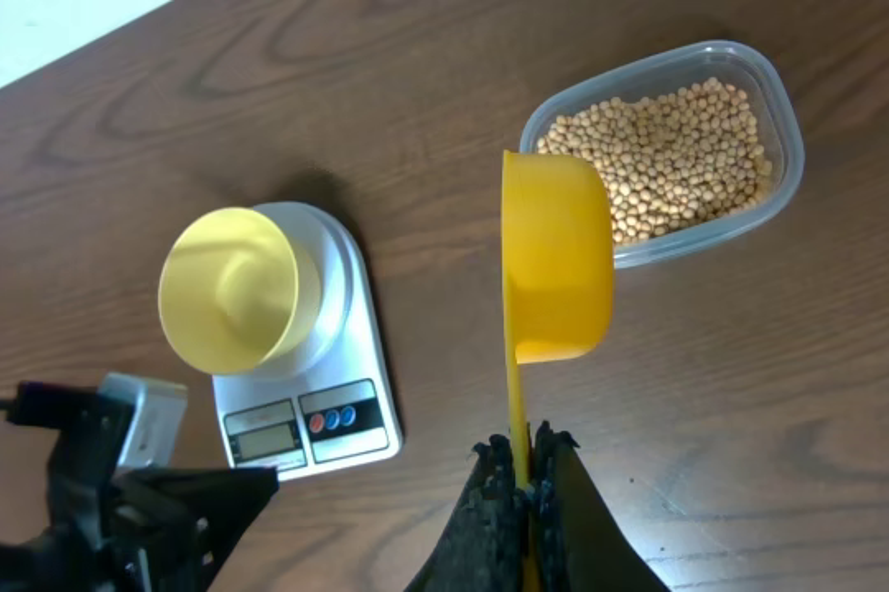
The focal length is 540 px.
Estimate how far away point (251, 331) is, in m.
0.416
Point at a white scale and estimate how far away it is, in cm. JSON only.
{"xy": [307, 411], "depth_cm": 42.0}
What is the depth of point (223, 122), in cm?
49.9
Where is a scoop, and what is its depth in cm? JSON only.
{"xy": [555, 254], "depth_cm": 11.6}
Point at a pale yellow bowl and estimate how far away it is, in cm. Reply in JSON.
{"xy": [241, 293], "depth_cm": 42.0}
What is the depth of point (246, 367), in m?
0.373
